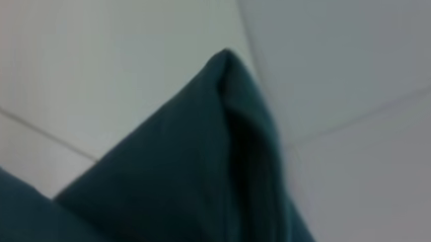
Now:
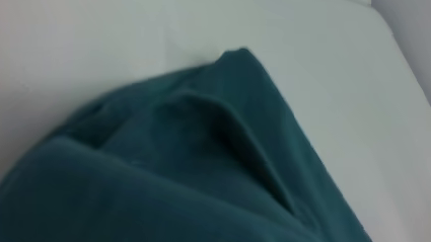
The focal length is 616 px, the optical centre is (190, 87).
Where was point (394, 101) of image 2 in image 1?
out of view
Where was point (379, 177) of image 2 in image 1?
out of view
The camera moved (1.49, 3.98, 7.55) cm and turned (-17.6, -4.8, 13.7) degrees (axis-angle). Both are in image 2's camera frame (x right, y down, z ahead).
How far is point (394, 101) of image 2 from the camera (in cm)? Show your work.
Match in image 1: out of view, so can't triangulate
Depth ≈ 67.2 cm
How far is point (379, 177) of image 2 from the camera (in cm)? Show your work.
Match in image 1: out of view, so can't triangulate
Depth ≈ 54.1 cm
